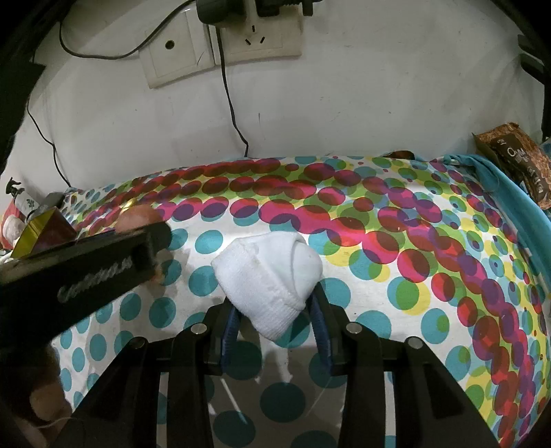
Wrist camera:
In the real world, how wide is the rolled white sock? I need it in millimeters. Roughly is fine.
43
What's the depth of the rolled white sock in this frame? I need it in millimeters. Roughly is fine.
87
